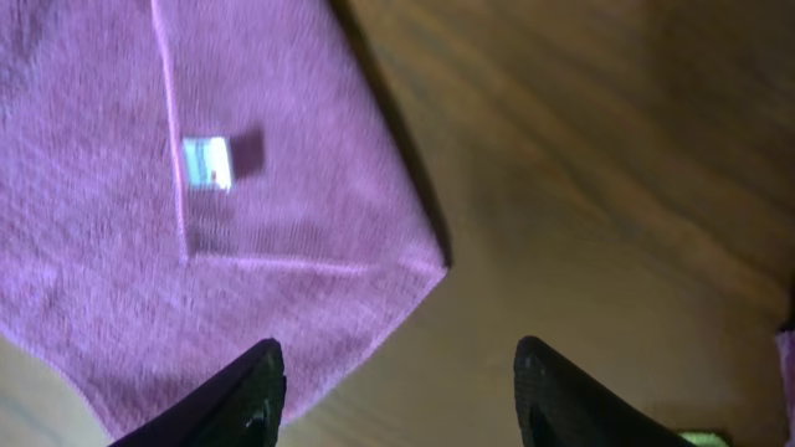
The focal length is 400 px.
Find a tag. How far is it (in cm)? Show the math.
Pixel: (208, 154)
Endpoints: (207, 138), (209, 188)
Span in the image = √((209 − 207)² + (188 − 138)²) = 50 px
Actual span ≈ 2.3 cm
Distance from the camera = focal length × actual span / span in the image = 400 × 2.3 / 50 = 18.4 cm
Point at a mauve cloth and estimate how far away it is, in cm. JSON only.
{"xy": [147, 287], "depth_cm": 20.3}
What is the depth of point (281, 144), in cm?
19.0
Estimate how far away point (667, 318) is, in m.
0.20
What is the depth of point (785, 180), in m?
0.19
